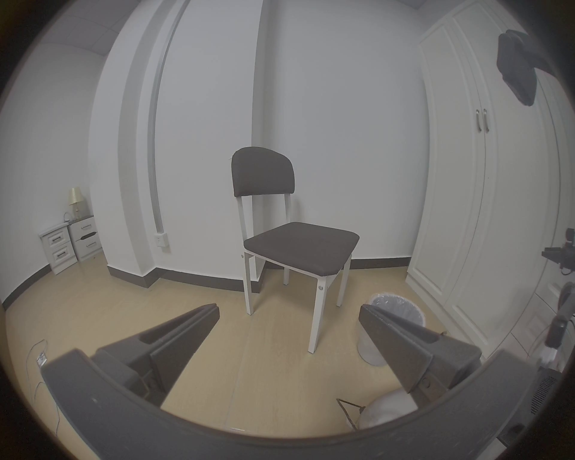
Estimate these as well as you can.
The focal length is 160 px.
Operator: Between the spot at (224, 207) and the spot at (213, 310), what's closest to the camera?
Robot: The spot at (213, 310)
Operator: Of the spot at (382, 321) and the spot at (423, 194), which is a longer way from the camera?
Robot: The spot at (423, 194)
Operator: What's nearer the camera in this picture, the spot at (268, 334) or the spot at (305, 247)?
Robot: The spot at (305, 247)
Operator: How far is the spot at (239, 93) from me, looking through this camera?
Robot: ~57.5 centimetres
Operator: From the spot at (239, 93), how far is the spot at (268, 334)?
Robot: ~115.3 centimetres
Operator: Kindly provide the distance between the spot at (305, 247) and the spot at (423, 194).
Robot: ~114.7 centimetres
